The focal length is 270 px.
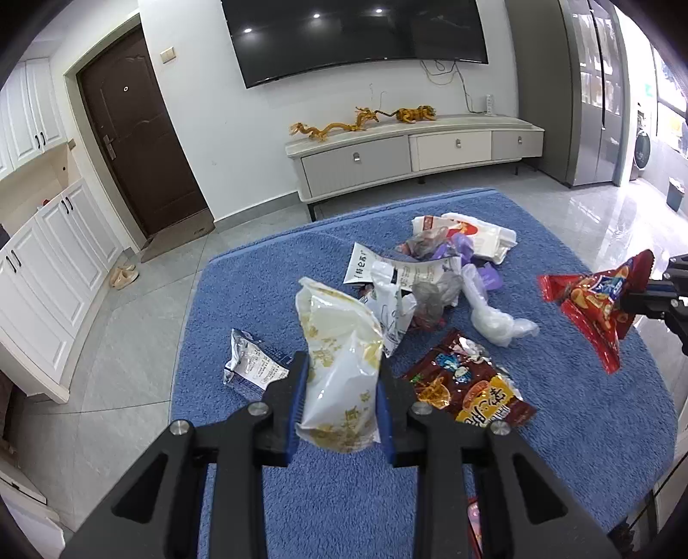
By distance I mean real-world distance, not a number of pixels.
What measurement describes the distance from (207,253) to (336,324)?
1.598 metres

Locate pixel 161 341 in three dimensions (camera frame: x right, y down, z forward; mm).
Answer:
(-829, 241, 1012)

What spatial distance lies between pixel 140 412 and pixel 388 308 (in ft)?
3.626

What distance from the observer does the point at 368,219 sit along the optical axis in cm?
43.3

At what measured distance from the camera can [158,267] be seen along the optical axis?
151.7 centimetres

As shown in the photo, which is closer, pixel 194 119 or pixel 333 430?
pixel 333 430

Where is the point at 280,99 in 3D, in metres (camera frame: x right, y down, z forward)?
(-0.323, -1.037, 1.137)

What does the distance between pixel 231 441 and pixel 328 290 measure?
79mm

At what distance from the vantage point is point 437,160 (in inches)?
51.62

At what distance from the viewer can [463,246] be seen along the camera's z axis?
0.279m

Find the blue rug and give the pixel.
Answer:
[581, 429]

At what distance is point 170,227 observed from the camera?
1995mm

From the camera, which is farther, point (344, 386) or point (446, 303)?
point (446, 303)

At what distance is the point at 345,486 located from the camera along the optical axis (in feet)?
0.566

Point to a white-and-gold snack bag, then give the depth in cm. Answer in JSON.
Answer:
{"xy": [340, 369], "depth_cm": 9.4}

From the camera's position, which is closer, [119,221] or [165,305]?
[165,305]

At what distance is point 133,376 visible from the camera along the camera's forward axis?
2.910 ft

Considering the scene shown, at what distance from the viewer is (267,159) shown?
1.366 metres

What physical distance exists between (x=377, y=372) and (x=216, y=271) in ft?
1.295
